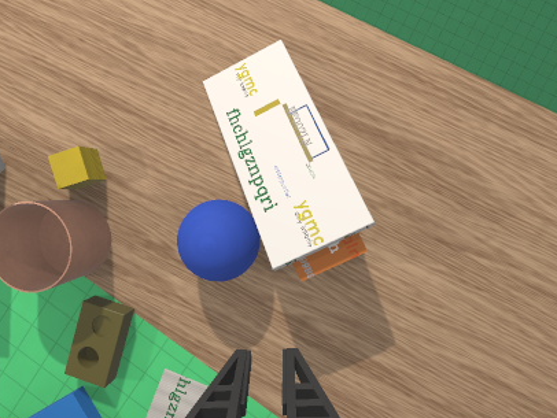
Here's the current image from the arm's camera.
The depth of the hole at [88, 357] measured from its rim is 14 mm.
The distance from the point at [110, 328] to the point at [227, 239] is 166 mm.
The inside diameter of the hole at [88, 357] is 22 mm.
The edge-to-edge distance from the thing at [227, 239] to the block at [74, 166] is 99 mm.
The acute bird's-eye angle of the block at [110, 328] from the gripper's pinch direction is 72 deg.
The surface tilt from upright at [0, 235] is 0 deg.
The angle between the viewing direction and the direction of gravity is 8 deg.
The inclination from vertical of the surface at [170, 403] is 81 deg.
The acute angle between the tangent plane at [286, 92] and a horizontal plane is 25 deg.
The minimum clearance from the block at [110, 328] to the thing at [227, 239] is 87 mm.
